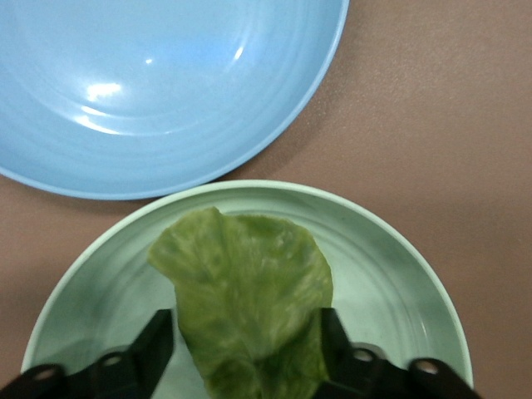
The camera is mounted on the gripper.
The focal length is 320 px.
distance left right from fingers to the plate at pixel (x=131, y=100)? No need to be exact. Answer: Roughly 5 cm to the left.
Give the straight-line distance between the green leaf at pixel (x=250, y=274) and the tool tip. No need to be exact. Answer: The green leaf is 4 cm away.
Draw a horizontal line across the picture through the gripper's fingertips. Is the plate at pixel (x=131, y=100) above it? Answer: Yes.
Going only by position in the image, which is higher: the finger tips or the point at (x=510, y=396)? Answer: The finger tips are higher in the image.
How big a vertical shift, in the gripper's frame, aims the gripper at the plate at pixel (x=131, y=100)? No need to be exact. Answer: Offset is 11 cm up.
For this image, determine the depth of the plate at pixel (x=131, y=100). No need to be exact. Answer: I'd estimate 15 cm.
